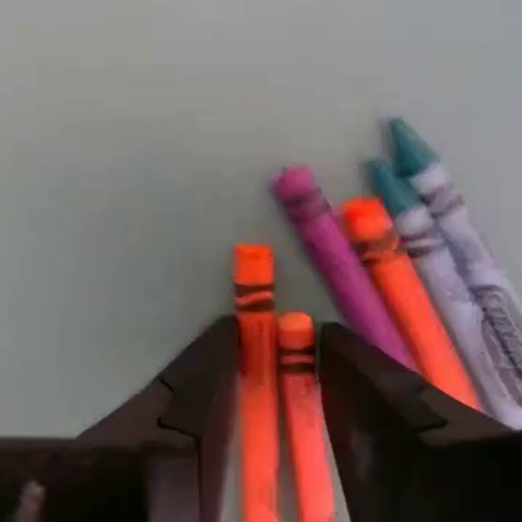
in gripper-cam coordinates, is the purple crayon an up move or a down move? -> up
Is the purple crayon leftwards compared to the claw? -> No.
Please tell me the depth of the purple crayon as seen from the camera. Report lengths in inches. A rough figure will do. Just the number. -> 4
